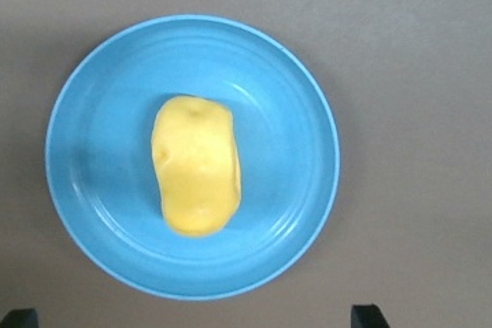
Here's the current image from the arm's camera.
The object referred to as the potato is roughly 9 centimeters long.
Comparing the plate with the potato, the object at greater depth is the plate.
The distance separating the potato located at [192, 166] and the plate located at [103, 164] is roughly 8 centimeters.
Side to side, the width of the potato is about 5 centimeters.
